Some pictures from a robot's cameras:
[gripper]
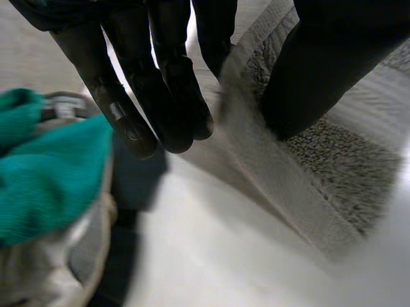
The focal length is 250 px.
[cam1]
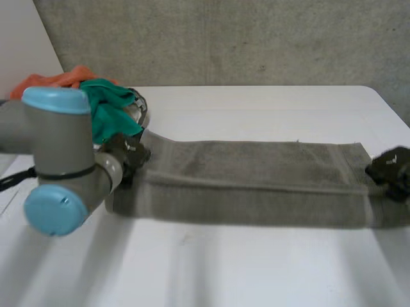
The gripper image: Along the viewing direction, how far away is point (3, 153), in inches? 10.8
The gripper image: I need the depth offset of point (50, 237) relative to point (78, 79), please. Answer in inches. -13.9
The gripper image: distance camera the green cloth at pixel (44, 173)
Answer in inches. 9.5
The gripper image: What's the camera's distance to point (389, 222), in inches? 5.7
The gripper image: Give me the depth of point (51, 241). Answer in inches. 9.2
